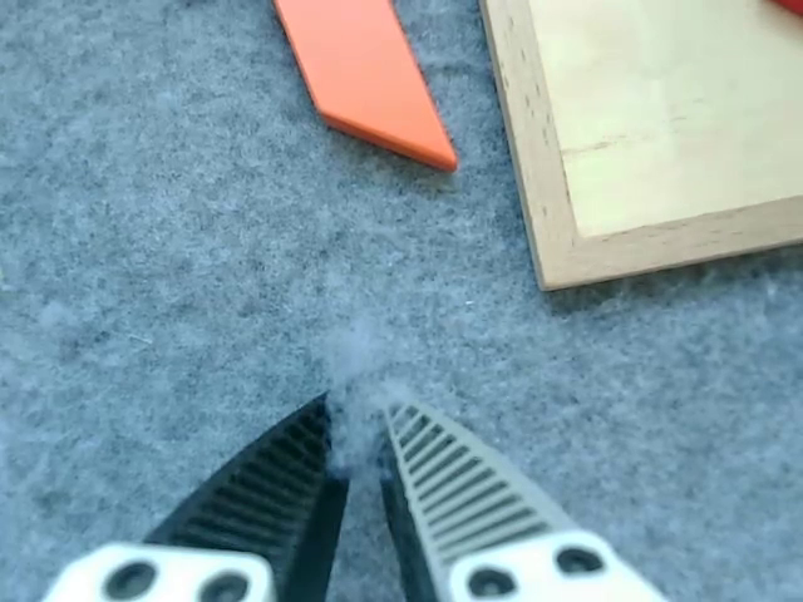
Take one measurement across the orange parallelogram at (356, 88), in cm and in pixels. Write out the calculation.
Actual span ~ 2.5 cm
Edges: (315, 106), (417, 63)
Apparent span = sqrt((417 - 315)**2 + (106 - 63)**2) = 111 px
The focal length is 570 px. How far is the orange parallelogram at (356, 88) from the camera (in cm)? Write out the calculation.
Depth = focal length * actual span / apparent span = 570 * 2.5 / 111 = 12.8 cm
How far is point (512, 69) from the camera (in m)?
0.12
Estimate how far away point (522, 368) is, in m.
0.13
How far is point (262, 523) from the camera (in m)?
0.09
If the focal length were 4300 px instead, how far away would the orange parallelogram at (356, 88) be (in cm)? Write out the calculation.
Depth = focal length * actual span / apparent span = 4300 * 2.5 / 111 = 96.8 cm
